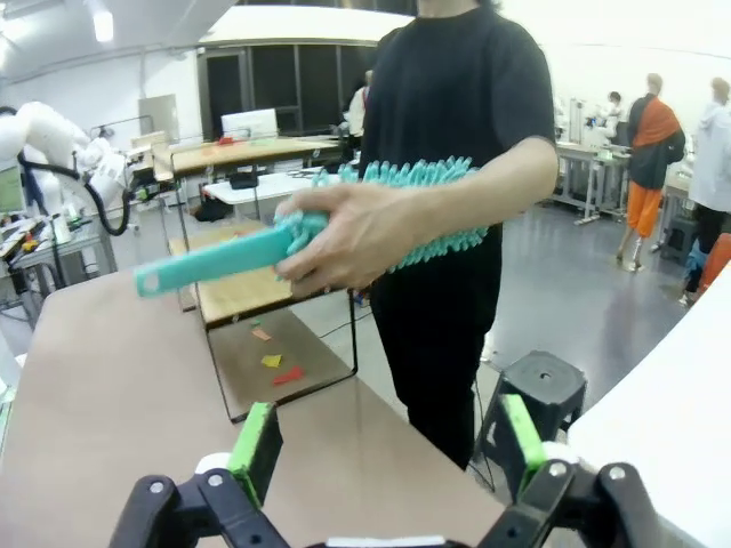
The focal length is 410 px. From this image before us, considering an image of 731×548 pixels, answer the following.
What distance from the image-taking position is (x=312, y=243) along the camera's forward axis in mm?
345

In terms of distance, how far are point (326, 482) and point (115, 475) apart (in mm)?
280

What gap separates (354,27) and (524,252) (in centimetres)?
388.4

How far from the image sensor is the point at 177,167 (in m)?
0.397

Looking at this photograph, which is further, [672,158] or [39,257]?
[672,158]

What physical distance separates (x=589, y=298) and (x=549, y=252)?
828 mm

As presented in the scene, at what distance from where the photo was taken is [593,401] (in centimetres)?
158.8

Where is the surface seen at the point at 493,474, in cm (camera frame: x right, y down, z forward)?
(41.9, 61.0, 116.7)

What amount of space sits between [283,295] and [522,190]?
1.041 ft

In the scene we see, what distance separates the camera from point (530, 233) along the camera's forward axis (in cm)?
359.3

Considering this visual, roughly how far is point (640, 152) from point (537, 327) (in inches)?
58.44

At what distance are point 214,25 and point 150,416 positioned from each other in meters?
5.124

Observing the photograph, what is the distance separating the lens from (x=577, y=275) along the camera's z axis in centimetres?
274.2

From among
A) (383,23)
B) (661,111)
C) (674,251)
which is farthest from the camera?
(383,23)

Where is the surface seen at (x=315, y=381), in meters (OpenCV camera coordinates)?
(-0.070, 0.151, 0.610)

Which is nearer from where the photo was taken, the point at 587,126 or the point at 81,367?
the point at 81,367

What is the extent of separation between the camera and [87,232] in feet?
6.961

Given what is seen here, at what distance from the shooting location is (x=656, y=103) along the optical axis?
2030 millimetres

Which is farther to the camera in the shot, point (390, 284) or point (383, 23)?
point (383, 23)

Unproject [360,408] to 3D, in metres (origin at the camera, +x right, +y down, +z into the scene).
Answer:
(-0.002, 0.175, 0.556)

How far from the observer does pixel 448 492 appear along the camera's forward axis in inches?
16.28

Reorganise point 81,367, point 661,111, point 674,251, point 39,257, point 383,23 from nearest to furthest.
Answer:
point 81,367 → point 39,257 → point 661,111 → point 674,251 → point 383,23

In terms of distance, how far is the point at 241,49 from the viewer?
4.348m
